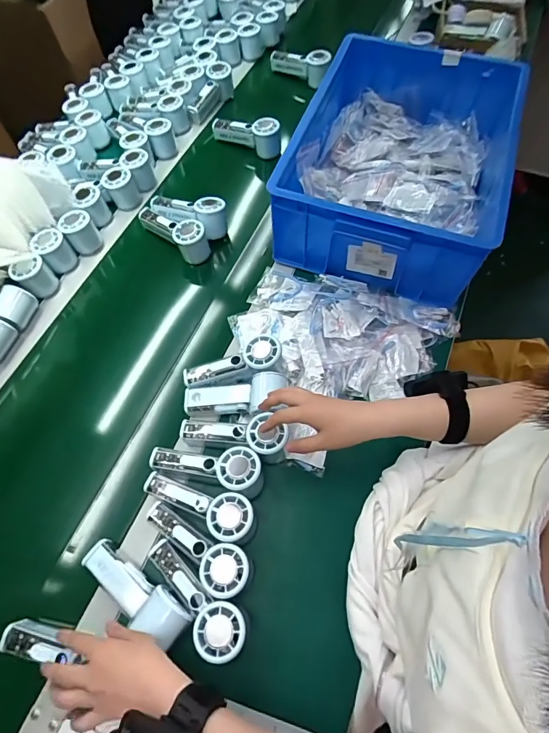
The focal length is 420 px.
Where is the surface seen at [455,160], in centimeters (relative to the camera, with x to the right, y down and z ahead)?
(32.9, -37.4, 75.6)

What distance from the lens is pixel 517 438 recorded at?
0.920ft

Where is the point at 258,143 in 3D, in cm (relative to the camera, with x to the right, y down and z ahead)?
(-3.3, -46.5, 86.7)

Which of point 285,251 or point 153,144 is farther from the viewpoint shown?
point 153,144

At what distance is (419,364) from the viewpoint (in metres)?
0.651

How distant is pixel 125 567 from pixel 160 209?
0.617m

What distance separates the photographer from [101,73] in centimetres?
98.7

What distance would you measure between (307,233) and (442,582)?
22.74 inches

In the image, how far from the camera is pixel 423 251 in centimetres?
62.1

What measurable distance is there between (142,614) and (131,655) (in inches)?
2.88

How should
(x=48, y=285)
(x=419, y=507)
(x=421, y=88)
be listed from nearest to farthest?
1. (x=419, y=507)
2. (x=48, y=285)
3. (x=421, y=88)

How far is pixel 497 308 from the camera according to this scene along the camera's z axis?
164.6 cm

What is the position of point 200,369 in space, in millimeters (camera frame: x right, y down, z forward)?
(-112, 5, 627)

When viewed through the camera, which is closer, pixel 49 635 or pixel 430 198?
pixel 49 635

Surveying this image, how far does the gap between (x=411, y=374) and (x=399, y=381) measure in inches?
0.97

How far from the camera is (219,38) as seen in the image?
0.986m

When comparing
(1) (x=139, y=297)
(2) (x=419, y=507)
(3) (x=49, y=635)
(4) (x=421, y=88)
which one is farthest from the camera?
(1) (x=139, y=297)

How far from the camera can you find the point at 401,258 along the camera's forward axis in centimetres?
64.8

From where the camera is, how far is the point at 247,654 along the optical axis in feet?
1.613

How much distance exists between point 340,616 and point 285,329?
408 millimetres

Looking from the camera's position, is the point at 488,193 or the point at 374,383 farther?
the point at 488,193

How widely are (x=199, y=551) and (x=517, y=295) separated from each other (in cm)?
162.8

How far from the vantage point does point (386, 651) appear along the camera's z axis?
41.5 centimetres
